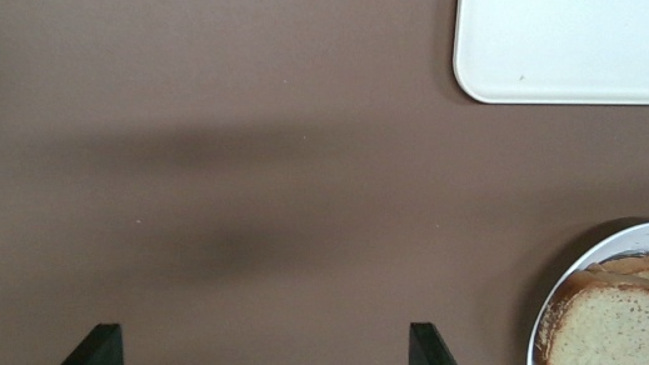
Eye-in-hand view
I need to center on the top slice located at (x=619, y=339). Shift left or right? right
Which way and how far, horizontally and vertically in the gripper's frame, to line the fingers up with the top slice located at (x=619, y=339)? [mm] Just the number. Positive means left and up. (-273, -112)
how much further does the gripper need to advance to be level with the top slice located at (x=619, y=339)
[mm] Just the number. 220
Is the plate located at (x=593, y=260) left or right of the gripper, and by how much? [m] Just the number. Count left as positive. -0.263
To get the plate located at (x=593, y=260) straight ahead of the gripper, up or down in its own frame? down
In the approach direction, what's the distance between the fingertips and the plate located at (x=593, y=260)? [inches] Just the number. 9.6
